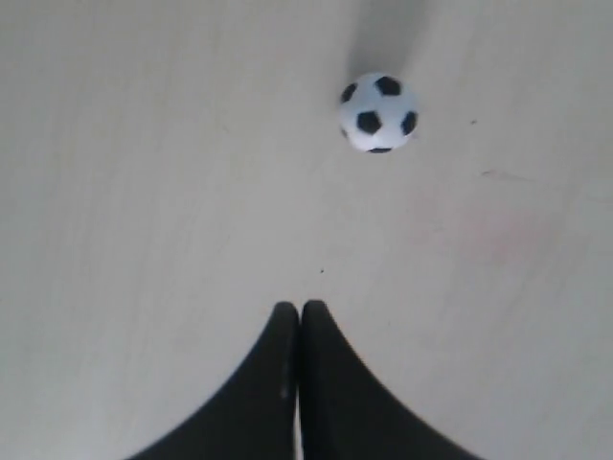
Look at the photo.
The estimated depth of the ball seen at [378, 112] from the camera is 20 centimeters.
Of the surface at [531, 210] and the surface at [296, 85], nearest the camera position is the surface at [296, 85].
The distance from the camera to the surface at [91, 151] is 20 centimeters.
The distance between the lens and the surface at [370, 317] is 28 centimeters.
